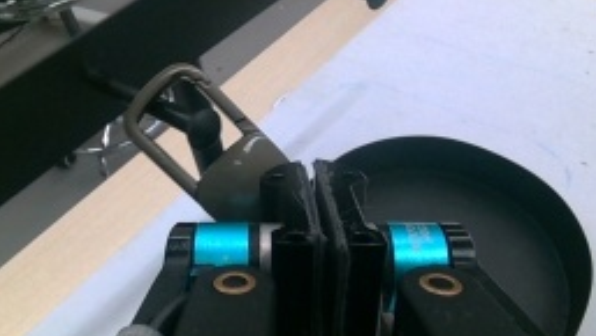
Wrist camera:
From the look of it, the spot at (107, 54) is 129 millimetres from the camera.
A string stretched from the crossbar @ (3, 142) to the spot at (344, 61) would measure 335 millimetres.
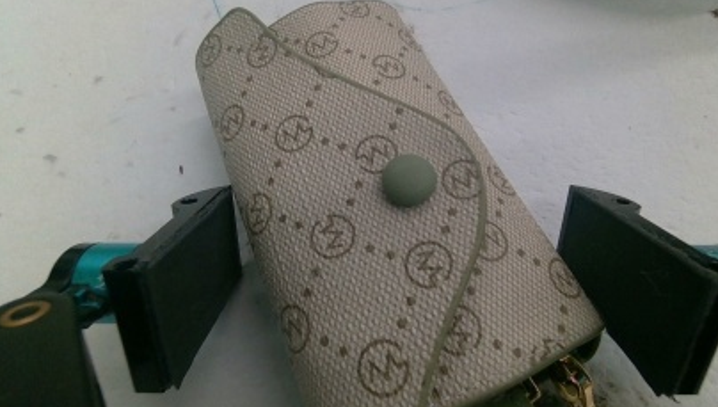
From the look of it, the beige monogram key pouch @ (377, 247) is 70 millimetres from the camera.
A string stretched from the grey snap button @ (409, 180) to the beige monogram key pouch @ (377, 247) would measure 13 millimetres.
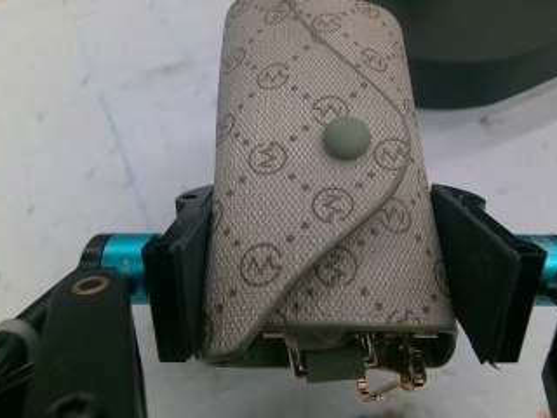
From the look of it, the beige key pouch @ (319, 175) is 82 millimetres from the camera.
A string stretched from the beige key pouch @ (319, 175) to the spot at (63, 150) would measure 158 millimetres.
